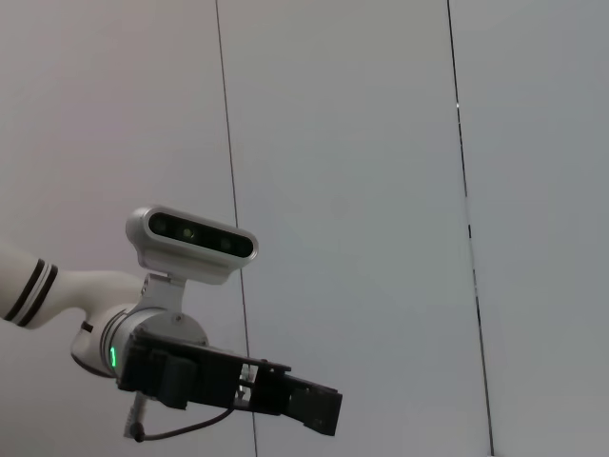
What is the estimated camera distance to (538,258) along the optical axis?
0.914m

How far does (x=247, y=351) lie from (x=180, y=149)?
373 millimetres

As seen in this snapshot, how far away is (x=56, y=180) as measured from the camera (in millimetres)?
985

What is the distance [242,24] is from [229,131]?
191 millimetres

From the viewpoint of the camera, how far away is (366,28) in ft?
3.405

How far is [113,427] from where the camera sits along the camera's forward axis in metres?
0.949

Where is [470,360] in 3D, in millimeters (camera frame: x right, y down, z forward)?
(290, 237, 1053)

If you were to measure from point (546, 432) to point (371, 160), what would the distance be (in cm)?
53.3

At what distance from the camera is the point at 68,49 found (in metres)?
0.995

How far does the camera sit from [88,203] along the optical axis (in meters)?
0.989

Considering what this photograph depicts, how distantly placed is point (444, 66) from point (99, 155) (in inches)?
24.73

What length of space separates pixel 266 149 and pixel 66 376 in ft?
1.648

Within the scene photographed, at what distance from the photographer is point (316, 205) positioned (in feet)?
3.364

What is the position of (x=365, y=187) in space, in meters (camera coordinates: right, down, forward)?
(0.099, -0.077, 1.034)

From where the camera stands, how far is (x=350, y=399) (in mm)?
1032

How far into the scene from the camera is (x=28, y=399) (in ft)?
3.068

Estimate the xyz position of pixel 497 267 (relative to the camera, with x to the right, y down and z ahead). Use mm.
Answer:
(323, 65, 1004)

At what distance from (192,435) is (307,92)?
0.625m
